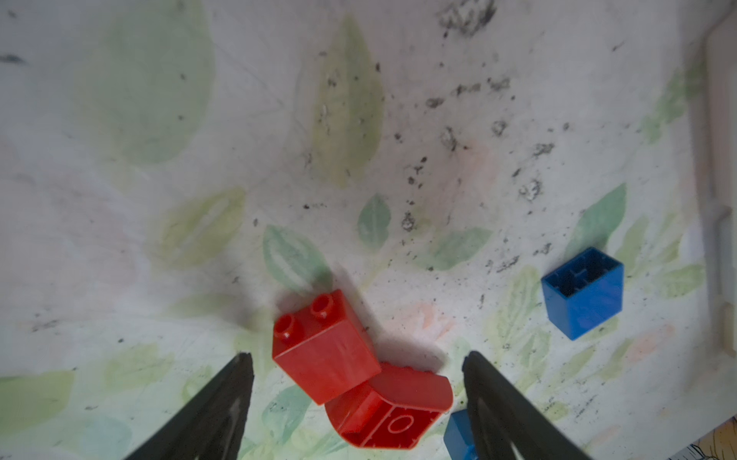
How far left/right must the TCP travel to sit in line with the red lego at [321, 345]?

Left by 0.015 metres.

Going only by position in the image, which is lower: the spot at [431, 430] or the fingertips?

The spot at [431, 430].

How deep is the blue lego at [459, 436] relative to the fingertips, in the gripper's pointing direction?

Approx. 0.027 metres.

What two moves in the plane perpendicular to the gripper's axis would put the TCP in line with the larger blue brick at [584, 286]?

Right by 0.109 metres, up by 0.006 metres.

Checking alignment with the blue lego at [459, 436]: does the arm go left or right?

Right.

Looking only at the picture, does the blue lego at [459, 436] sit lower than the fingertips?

Yes.

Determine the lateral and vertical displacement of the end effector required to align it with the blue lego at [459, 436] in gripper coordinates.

Right by 0.063 metres, down by 0.101 metres.

